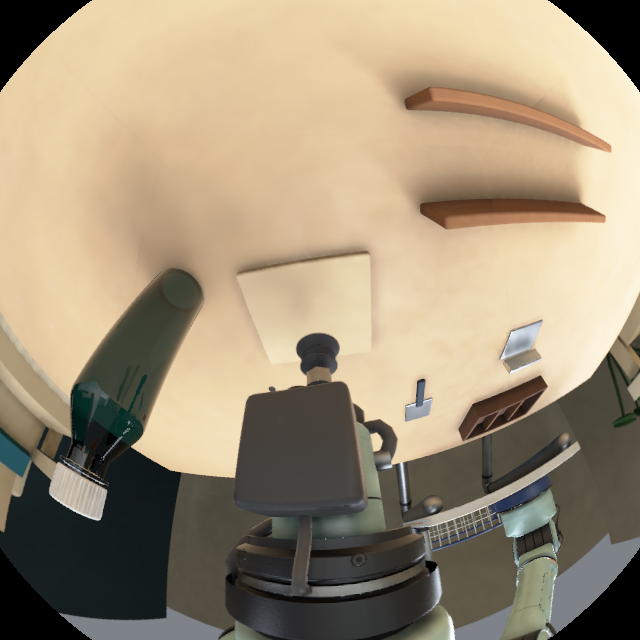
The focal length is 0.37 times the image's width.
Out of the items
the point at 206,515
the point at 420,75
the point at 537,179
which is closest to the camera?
the point at 420,75

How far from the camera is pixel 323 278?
15.3 cm

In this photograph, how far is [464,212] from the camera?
103 mm

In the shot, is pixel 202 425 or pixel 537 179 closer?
pixel 537 179

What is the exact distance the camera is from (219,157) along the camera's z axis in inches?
4.17

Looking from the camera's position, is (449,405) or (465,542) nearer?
(449,405)

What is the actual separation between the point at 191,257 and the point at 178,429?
1.032 ft

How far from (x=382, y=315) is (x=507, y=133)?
176 millimetres

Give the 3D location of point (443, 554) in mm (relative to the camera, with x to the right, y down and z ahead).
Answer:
(1501, 2850, 1564)

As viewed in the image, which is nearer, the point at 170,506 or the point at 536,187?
the point at 536,187

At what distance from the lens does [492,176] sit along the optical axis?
4.41 inches

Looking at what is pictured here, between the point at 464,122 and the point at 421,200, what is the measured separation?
6.5 cm

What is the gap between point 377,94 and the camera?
86 mm

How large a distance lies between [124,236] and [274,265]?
0.397 feet

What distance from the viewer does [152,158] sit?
0.320 feet

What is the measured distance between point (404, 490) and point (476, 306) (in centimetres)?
99.2

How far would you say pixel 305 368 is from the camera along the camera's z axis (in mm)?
122

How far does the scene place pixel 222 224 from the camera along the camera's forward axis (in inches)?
5.22

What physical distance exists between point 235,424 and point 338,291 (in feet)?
0.807

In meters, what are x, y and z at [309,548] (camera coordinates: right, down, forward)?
(-0.002, 0.054, 0.037)

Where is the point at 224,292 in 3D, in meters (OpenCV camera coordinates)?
(-0.070, -0.020, 0.164)

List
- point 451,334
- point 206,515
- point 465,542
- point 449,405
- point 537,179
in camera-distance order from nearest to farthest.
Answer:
point 537,179 < point 451,334 < point 449,405 < point 465,542 < point 206,515

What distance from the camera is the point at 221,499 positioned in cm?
273.9
